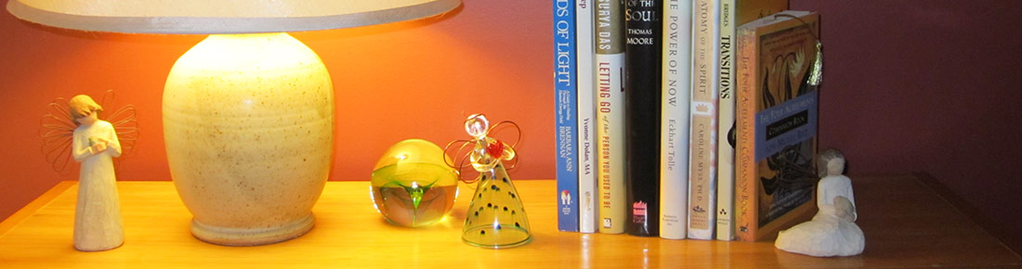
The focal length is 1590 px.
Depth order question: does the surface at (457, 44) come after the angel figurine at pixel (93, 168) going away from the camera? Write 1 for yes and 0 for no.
1

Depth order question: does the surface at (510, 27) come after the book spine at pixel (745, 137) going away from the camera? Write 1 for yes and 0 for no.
1

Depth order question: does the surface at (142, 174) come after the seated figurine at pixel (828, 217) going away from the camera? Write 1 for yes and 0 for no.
1

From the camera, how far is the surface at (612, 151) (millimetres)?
1361 millimetres

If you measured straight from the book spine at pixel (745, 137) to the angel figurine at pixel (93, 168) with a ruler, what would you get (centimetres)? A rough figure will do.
54 centimetres

